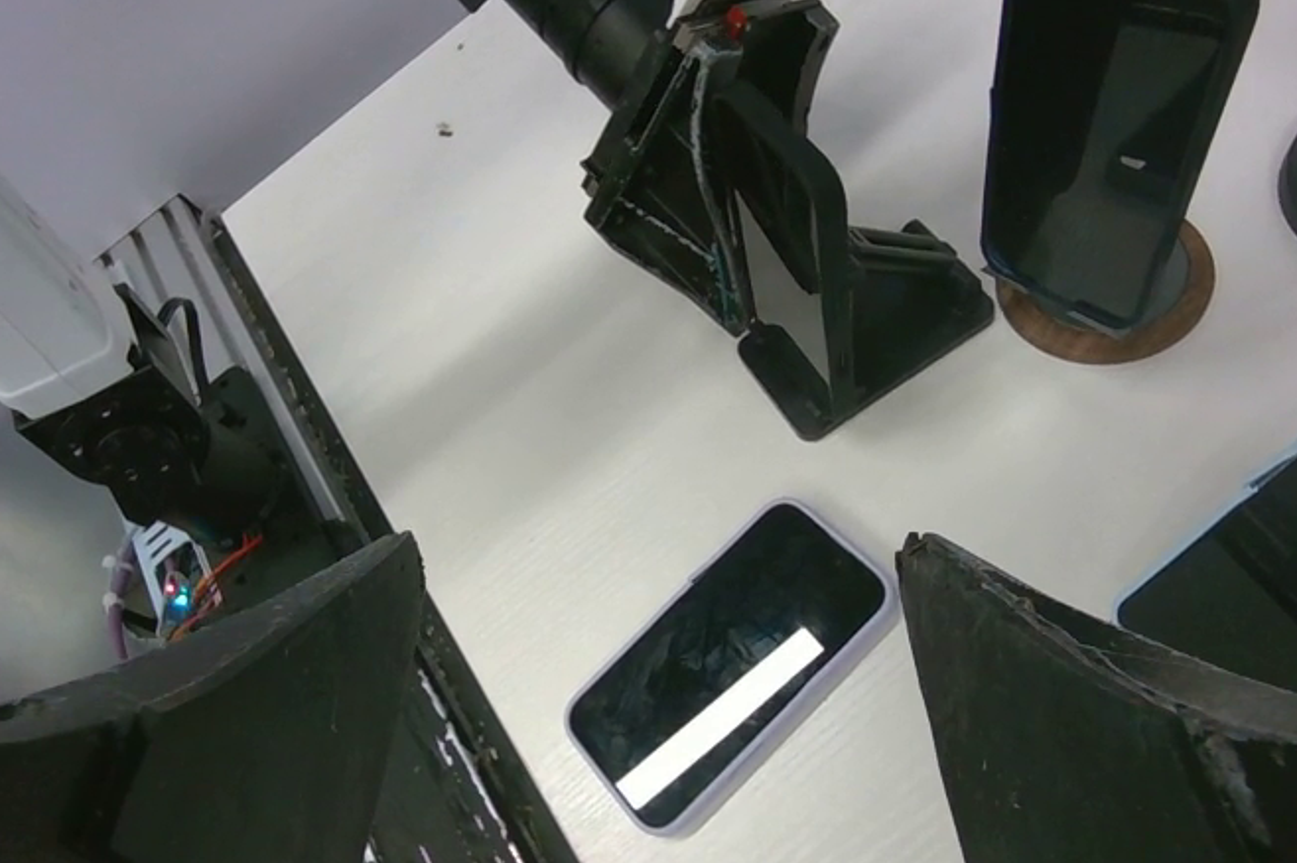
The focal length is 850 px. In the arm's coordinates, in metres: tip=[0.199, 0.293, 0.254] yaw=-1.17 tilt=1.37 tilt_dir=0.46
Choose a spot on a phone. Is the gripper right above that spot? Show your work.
Phone: pixel (1098, 178)
Spot straight below the gripper: (838, 744)
Gap right in the image: about 0.123 m
Gap up in the image: about 0.172 m
Image right, in the arm's axes = (cos(yaw), sin(yaw)) = (cos(-1.17), sin(-1.17)) = (0.390, -0.921)
Image up, in the arm's axes = (-sin(yaw), cos(yaw)) = (0.921, 0.390)
Move = gap right * image right + gap up * image up = 0.123 * (0.390, -0.921) + 0.172 * (0.921, 0.390) = (0.206, -0.046) m
Goal = tip + move = (0.199, 0.293) + (0.206, -0.046) = (0.405, 0.247) m
Length of the move = sqrt(0.206^2 + (-0.046)^2) = 0.211 m
Lined up (within 0.02 m)? 0.211 >= 0.02, so no
